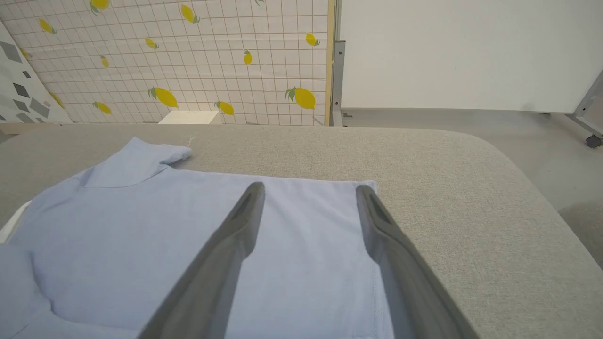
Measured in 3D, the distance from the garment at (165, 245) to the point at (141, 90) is 37.6 inches.
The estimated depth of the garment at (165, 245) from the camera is 10.3 inches.
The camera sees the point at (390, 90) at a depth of 41.2 inches.
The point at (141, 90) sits 37.4 inches from the camera.
